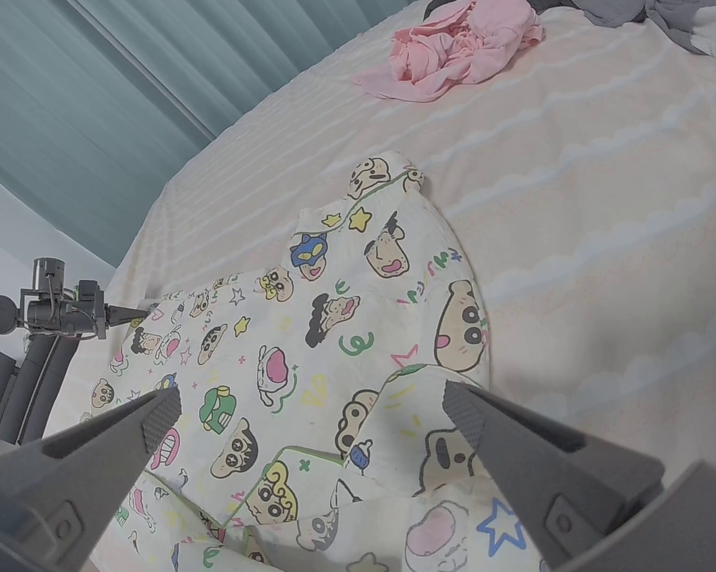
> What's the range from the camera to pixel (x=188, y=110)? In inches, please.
Roughly 42.6 inches from the viewpoint.
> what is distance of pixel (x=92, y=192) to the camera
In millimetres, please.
It's 1280 millimetres away.
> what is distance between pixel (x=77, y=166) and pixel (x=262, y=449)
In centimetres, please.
Around 209.3 centimetres.
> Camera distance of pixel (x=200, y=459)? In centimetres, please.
Close to 21.3 centimetres.
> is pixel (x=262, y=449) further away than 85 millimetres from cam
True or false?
true
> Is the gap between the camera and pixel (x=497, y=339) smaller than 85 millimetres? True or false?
false
